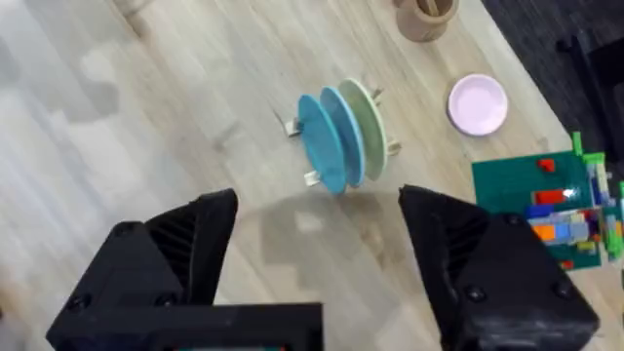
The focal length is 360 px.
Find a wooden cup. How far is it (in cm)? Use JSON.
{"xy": [425, 18], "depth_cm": 41.4}
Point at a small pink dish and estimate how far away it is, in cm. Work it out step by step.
Pixel: (477, 103)
Edge pixels: (477, 73), (477, 136)
Size in pixels = 136 − 73 = 63 px
Real size ≈ 8.1 cm
Distance = focal length × real size / size in pixels = 360 × 8.1 / 63 = 46.3 cm
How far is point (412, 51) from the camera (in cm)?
47.1
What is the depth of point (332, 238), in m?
0.46
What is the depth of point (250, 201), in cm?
45.2
